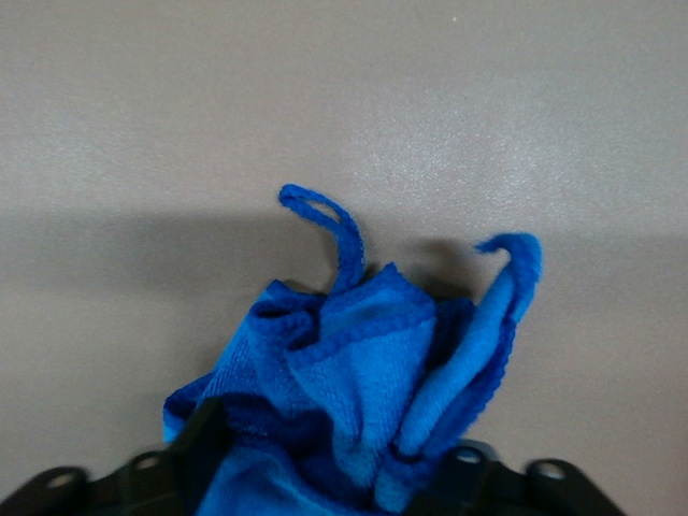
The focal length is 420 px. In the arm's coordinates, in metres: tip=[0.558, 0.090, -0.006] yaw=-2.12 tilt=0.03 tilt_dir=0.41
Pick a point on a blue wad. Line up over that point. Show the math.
Blue wad: pixel (349, 387)
Going straight down, the gripper lands at: (319, 411)
Gap right in the picture ≈ 0.013 m
Gap up in the picture ≈ 0.027 m
Picture right, in the arm's axes = (cos(yaw), sin(yaw)) = (cos(-2.12), sin(-2.12)) = (-0.522, -0.853)
Picture up, in the arm's axes = (-sin(yaw), cos(yaw)) = (0.853, -0.522)
Move = gap right × picture right + gap up × picture up = 0.013 × (-0.522, -0.853) + 0.027 × (0.853, -0.522) = (0.016, -0.025) m
Goal = tip + move = (0.558, 0.090) + (0.016, -0.025) = (0.574, 0.065) m
Distance to move = √(0.016² + (-0.025)²) = 0.030 m
Lined up already (within 0.02 m)? 0.030 ≥ 0.02, so no
